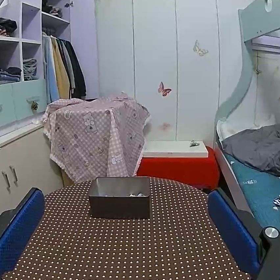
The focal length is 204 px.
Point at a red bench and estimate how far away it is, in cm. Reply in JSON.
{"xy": [177, 167], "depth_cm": 160.6}
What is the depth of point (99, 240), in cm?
38.9
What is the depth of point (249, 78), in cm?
157.2
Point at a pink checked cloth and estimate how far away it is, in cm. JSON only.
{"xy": [93, 136], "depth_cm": 125.6}
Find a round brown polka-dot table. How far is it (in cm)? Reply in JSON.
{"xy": [126, 267], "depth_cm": 31.3}
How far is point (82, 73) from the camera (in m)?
1.812
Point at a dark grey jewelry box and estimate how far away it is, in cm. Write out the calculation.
Pixel: (120, 198)
Opposite edges: (88, 197), (149, 198)
Size in the image = sqrt((149 - 88)**2 + (198 - 197)**2) = 61 px
Physical size ~ 13.8 cm
Distance = focal length * physical size / size in the image = 204 * 13.8 / 61 = 46.2 cm
